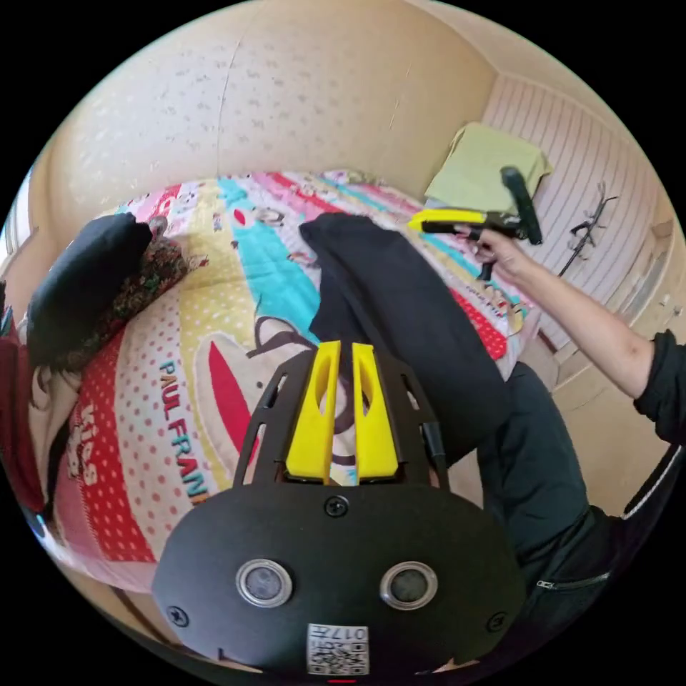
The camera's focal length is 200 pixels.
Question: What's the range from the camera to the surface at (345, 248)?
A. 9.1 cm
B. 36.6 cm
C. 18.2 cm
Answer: B.

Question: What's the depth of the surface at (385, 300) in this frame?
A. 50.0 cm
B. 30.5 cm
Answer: B.

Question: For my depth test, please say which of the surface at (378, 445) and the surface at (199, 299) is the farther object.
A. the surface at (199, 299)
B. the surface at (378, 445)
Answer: A.

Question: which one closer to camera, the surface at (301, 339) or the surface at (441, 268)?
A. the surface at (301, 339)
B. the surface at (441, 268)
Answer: A.

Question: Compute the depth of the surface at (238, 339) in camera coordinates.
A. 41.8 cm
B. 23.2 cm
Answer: B.

